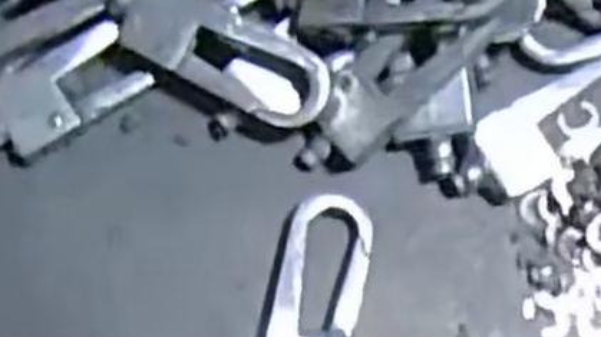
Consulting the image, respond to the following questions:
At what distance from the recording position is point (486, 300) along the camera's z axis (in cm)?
19.1

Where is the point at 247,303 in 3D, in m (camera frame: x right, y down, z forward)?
(-0.009, 0.024, 0.189)

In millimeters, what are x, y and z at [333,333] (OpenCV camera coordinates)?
(6, 28, 186)

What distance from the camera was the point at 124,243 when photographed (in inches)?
7.63

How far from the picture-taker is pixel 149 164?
198mm

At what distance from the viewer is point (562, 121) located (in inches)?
7.94

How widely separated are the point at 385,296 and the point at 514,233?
0.026 meters

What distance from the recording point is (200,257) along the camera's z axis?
193 millimetres

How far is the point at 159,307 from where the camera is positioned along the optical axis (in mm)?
190

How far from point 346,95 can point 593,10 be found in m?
0.051

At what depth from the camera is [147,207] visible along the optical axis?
196mm

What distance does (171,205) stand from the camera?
197 millimetres

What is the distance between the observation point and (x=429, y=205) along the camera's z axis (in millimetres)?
196

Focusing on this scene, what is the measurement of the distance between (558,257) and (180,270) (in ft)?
0.221

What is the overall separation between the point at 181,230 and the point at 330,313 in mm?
31

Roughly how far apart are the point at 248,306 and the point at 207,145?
1.22 inches

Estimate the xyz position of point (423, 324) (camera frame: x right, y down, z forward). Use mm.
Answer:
(22, 27, 189)
